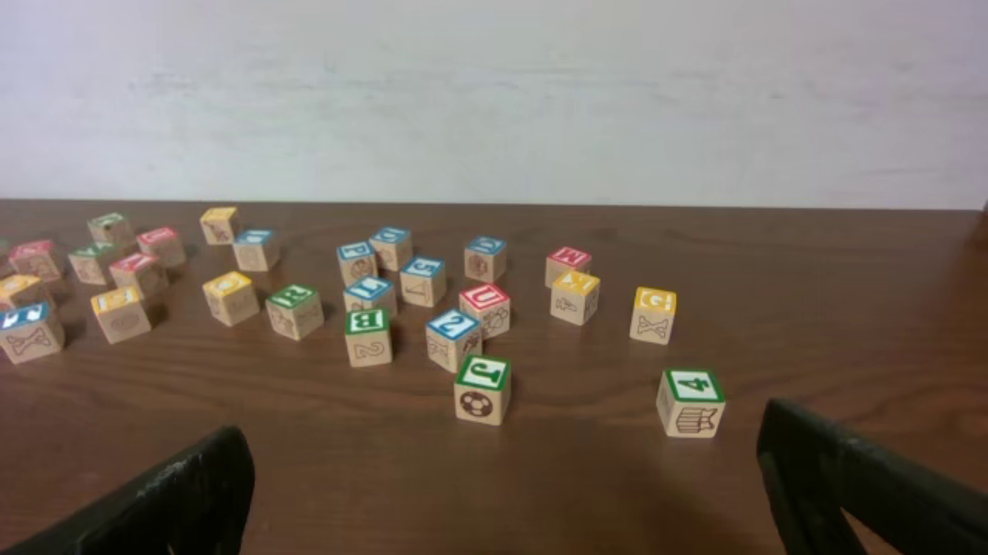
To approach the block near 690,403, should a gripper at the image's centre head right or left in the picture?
right
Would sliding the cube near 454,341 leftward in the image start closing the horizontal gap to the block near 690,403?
no
